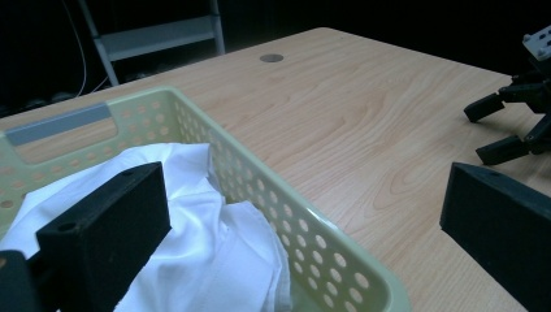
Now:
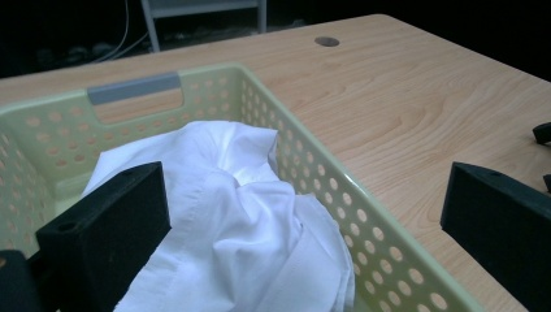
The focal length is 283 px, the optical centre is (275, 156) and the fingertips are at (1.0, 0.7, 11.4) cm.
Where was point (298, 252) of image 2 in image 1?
[221, 257]
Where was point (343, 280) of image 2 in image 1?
[274, 278]
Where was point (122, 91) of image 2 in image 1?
[46, 128]
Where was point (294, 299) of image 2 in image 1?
[220, 306]
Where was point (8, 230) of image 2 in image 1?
out of view
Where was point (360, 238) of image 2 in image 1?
[293, 234]
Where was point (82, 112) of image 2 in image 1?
[3, 155]
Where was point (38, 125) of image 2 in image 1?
out of view
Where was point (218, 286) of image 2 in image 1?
[145, 307]
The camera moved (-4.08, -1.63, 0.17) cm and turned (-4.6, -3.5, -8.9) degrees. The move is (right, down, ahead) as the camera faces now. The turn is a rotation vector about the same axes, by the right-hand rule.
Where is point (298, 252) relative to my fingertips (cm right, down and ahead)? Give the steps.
In image 1: (221, 257)
Lens distortion: small
With the camera's turn undone = (221, 257) rotated by (4.6, 3.5, 8.9) degrees = (227, 223)
Disparity in x = 227 − 298 = -71 px
Pixels from centre = 227 − 275 = -48 px
Depth = (focal length × move right − pixels from centre × move ahead) ÷ disparity = (283 × (-4.08) − (-48) × 0.17) ÷ (-71) = (-1154.64 − (-8.16)) ÷ (-71) = -1146.48 ÷ (-71) = 16.1 cm
Right of the camera = (x − centre x) × depth ÷ focal length = (298 − 275) × 16.1 ÷ 283 = 1.3 cm
Down from the camera = (y − centre y) × depth ÷ focal length = (252 − 156) × 16.1 ÷ 283 = 5.5 cm
From the fingertips = (right, down, depth) − fingertips = (1.3, 5.5, 16.1) − (1.0, 0.7, 11.4) = (0.3, 4.8, 4.7) cm
Between the fingers? no
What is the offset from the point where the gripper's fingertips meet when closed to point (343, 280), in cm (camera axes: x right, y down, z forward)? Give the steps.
In image 1: (274, 278)
Lens distortion: small
With the camera's turn undone = (274, 278) rotated by (4.6, 3.5, 8.9) degrees = (274, 252)
Disparity in x = 274 − 343 = -69 px
Pixels from centre = 274 − 275 = -1 px
Depth = (focal length × move right − pixels from centre × move ahead) ÷ disparity = (283 × (-4.08) − (-1) × 0.17) ÷ (-69) = (-1154.64 − (-0.17)) ÷ (-69) = -1154.47 ÷ (-69) = 16.7 cm
Right of the camera = (x − centre x) × depth ÷ focal length = (343 − 275) × 16.7 ÷ 283 = 4.0 cm
Down from the camera = (y − centre y) × depth ÷ focal length = (280 − 156) × 16.7 ÷ 283 = 7.3 cm
From the fingertips = (right, down, depth) − fingertips = (4.0, 7.3, 16.7) − (1.0, 0.7, 11.4) = (3.0, 6.6, 5.3) cm
Between the fingers? no
